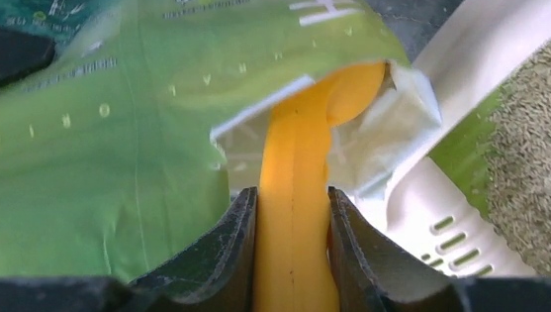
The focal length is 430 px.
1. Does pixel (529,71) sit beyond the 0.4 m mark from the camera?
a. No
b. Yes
a. No
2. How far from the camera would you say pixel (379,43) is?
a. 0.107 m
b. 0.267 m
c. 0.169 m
c. 0.169 m
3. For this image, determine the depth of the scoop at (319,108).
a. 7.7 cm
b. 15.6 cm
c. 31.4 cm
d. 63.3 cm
b. 15.6 cm
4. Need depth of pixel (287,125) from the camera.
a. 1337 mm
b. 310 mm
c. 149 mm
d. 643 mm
c. 149 mm
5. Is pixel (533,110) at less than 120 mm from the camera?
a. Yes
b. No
b. No
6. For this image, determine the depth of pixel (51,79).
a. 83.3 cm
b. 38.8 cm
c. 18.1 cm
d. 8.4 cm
c. 18.1 cm
